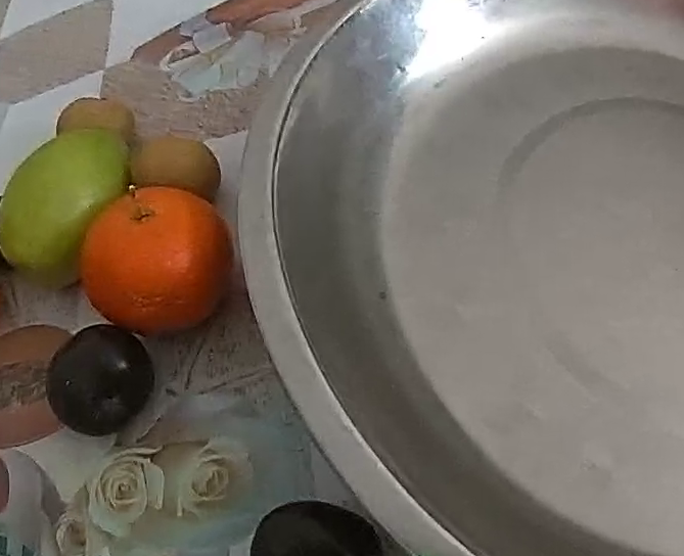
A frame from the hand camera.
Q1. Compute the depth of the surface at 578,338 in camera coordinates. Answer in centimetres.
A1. About 15.0 cm.

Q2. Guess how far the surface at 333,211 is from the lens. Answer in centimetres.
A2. Roughly 16.3 cm.

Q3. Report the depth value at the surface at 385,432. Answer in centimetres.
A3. Around 12.2 cm.

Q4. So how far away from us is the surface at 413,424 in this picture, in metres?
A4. 0.134 m or so.

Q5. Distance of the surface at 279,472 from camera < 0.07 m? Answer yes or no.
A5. no

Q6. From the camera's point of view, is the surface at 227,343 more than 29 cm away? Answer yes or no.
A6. no

